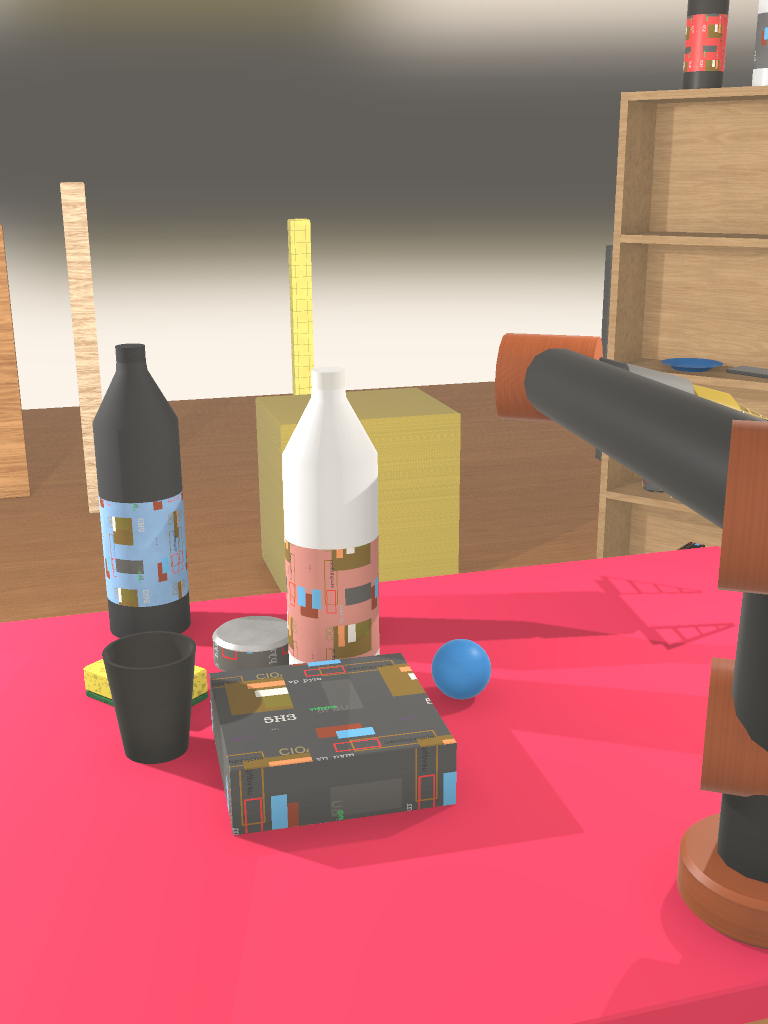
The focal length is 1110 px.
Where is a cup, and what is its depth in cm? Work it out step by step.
Location: (152, 693)
Opposite edges: (149, 632), (149, 763)
Apparent size = 763 − 632 = 131 px
Real size ≈ 11.3 cm
Depth = focal length × real size ÷ apparent size = 1110 × 11.3 ÷ 131 = 95.7 cm
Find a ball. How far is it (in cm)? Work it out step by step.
Location: (461, 669)
Opposite edges: (431, 669), (490, 669)
Apparent size = 490 − 431 = 59 px
Real size ≈ 5.5 cm
Depth = focal length × real size ÷ apparent size = 1110 × 5.5 ÷ 59 = 103.5 cm
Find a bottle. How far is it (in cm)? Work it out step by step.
Location: (331, 529)
Opposite edges: (328, 367), (332, 659)
Apparent size = √((332 − 328)² + (659 − 367)²) = 292 px
Real size ≈ 27.0 cm
Depth = focal length × real size ÷ apparent size = 1110 × 27.0 ÷ 292 = 102.6 cm
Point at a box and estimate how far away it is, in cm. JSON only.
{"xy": [328, 743], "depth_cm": 86.3}
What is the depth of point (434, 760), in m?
0.864
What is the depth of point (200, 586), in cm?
305.3
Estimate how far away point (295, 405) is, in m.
3.021
